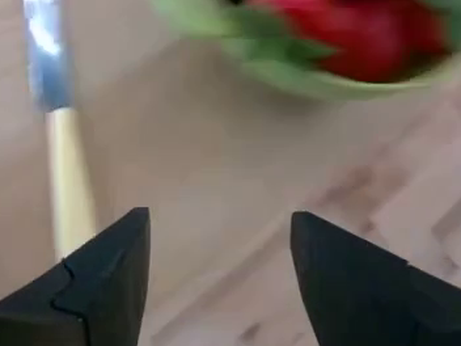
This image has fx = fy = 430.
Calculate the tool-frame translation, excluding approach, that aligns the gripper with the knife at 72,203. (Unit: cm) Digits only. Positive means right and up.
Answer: (-6.2, -3.5)
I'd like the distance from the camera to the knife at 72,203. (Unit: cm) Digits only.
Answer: 19.9
